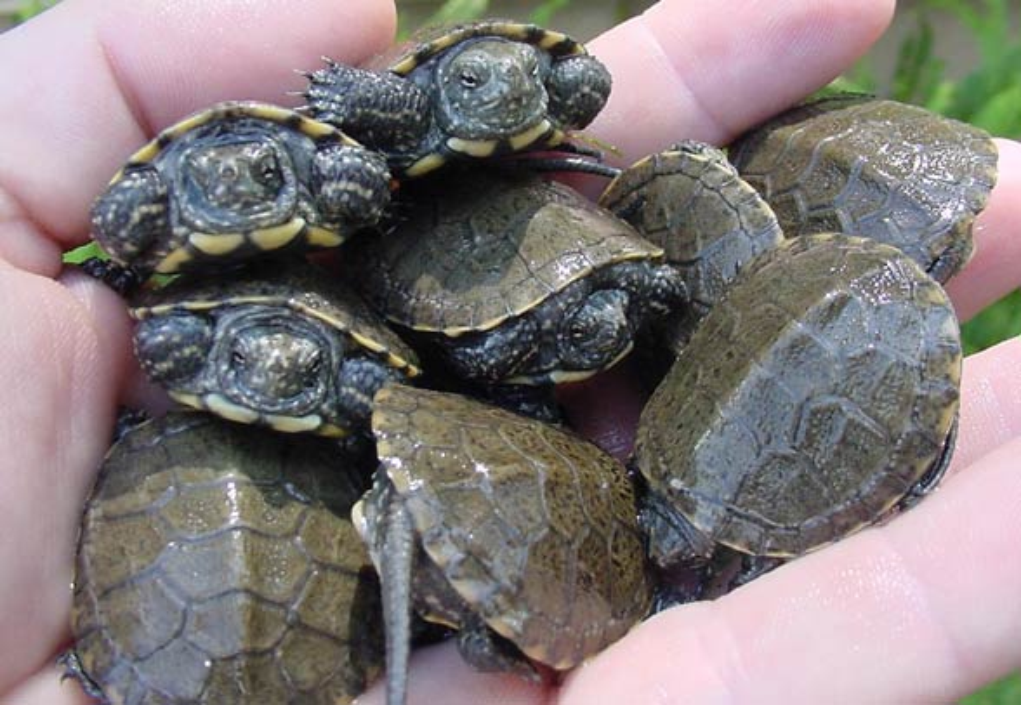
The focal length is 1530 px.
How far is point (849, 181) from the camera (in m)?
0.142
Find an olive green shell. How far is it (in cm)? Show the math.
Location: (806, 398)
Edges: (685, 516), (928, 276)
Span in the image = √((928 − 685)² + (516 − 276)²) = 342 px
Real span ≈ 2.7 cm
Depth = focal length × real span / span in the image = 1530 × 2.7 / 342 = 12.1 cm
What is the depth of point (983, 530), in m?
0.108
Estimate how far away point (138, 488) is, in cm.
12.4
